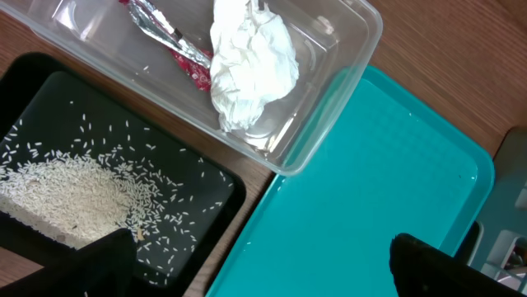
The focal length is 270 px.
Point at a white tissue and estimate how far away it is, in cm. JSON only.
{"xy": [255, 65], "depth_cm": 29.3}
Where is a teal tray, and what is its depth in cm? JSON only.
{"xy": [396, 178], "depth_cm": 39.0}
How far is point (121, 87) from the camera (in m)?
0.312
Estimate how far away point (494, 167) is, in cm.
41.4
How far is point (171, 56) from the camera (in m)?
0.317
